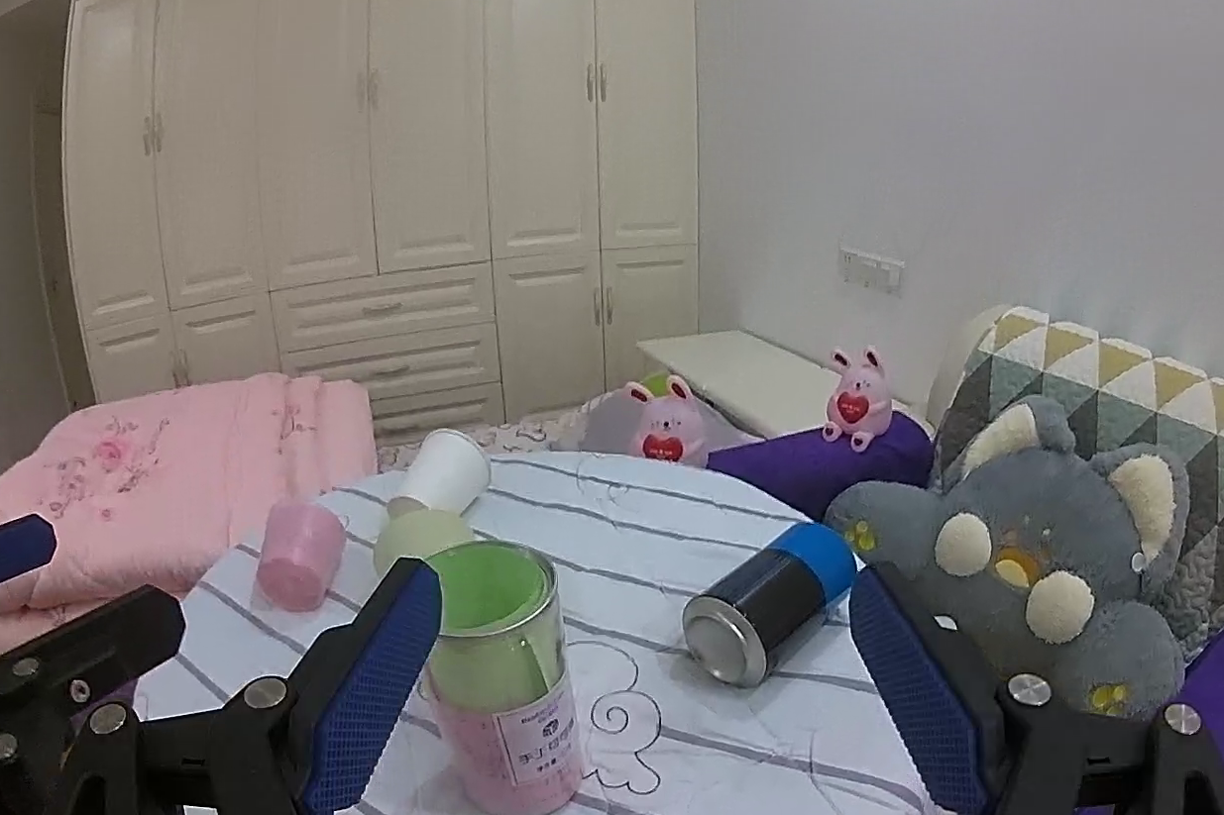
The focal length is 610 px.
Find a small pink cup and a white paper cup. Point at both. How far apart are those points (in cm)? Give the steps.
Small pink cup: at (303, 541), depth ≈ 39.4 cm
White paper cup: at (446, 478), depth ≈ 49.2 cm
Gap across the image ≈ 9.4 cm
Depth gap = 49.2 - 39.4 = 9.8 cm
Distance = sqrt(gap across the image^2 + depth gap^2) = sqrt(9.4^2 + 9.8^2) = 13.6 cm
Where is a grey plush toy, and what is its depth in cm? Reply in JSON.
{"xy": [1047, 550], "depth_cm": 65.2}
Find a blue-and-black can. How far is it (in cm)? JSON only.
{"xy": [738, 630], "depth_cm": 32.1}
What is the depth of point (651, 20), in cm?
190.7
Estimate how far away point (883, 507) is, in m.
0.863
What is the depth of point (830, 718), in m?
0.306
